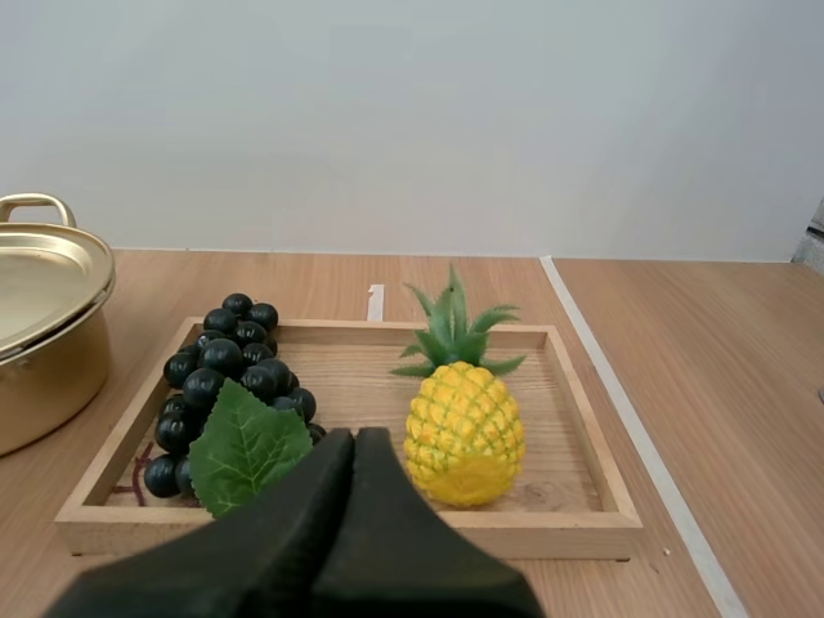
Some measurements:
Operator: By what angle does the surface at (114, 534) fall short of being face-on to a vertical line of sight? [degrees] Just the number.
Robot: 87
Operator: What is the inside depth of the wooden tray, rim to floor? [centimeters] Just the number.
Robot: 1.6
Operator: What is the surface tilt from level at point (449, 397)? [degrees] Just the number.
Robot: 23
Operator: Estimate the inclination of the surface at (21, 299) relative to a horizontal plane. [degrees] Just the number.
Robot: 10
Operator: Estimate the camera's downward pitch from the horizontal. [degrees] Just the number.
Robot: 33
